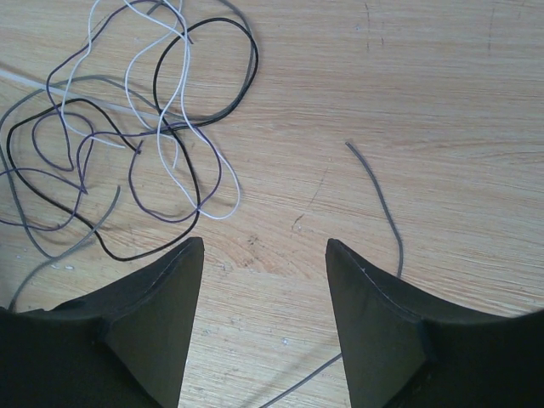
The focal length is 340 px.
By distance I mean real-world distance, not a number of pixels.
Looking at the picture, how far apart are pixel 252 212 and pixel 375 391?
0.225 meters

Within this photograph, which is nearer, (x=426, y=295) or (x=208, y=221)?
(x=426, y=295)

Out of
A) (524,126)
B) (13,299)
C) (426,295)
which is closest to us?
(426,295)

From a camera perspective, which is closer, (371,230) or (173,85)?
(371,230)

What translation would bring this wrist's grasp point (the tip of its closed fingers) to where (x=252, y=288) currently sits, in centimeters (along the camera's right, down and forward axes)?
(-1.4, 5.5, 14.6)

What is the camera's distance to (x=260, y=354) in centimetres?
29.1

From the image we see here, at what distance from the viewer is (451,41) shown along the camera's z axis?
0.285 m

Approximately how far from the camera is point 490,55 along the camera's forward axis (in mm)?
281

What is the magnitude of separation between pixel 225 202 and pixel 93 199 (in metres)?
0.129

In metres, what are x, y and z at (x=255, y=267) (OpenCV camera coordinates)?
(-0.016, 0.054, 0.295)

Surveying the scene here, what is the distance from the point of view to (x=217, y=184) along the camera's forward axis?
0.291 m

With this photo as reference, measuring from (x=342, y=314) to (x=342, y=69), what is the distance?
0.240m

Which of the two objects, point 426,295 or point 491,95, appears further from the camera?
point 491,95

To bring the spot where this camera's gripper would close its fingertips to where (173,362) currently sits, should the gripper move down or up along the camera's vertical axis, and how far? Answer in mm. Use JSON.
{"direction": "down", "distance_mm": 33}

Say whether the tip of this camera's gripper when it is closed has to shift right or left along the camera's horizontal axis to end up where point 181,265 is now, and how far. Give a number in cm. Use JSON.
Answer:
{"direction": "left", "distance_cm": 2.6}

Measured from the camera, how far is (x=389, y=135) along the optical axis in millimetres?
287

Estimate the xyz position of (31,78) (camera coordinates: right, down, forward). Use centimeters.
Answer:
(-24.2, -12.7, 32.8)

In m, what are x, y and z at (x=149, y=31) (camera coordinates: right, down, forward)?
(-0.119, -0.167, 0.317)

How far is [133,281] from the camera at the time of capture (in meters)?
0.093

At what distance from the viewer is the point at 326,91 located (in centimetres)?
29.5

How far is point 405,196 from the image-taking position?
283mm

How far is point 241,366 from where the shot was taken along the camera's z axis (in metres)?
0.292

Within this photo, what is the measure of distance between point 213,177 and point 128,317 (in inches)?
9.25

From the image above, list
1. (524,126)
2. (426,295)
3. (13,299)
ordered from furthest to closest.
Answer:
(13,299), (524,126), (426,295)

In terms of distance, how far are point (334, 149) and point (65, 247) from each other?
0.268 metres

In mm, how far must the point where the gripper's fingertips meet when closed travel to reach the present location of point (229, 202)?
157

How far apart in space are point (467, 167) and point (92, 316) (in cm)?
29.7
